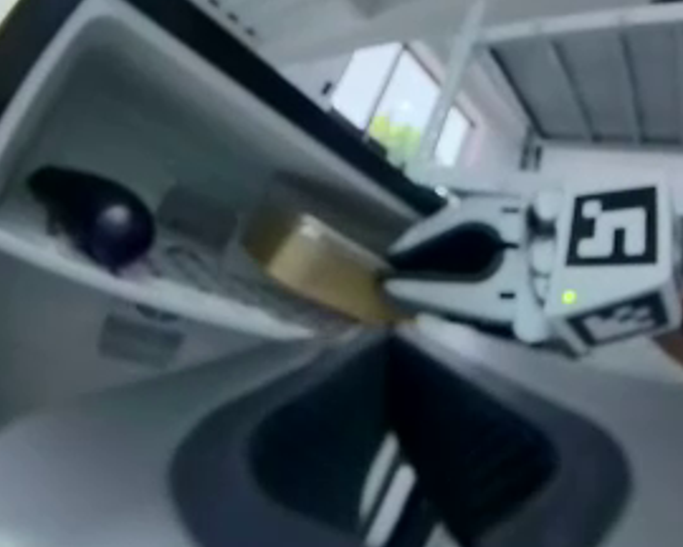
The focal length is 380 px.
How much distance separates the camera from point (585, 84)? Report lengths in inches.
Estimated at 34.0in.
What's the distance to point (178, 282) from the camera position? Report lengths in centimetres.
25.9cm from the camera.
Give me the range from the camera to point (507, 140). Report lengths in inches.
Approximately 163.4in.
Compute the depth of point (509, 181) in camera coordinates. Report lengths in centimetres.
Approximately 69.4cm.
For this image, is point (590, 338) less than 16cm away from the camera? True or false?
False.
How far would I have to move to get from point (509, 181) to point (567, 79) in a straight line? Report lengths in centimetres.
Roughly 48.9cm in a straight line.
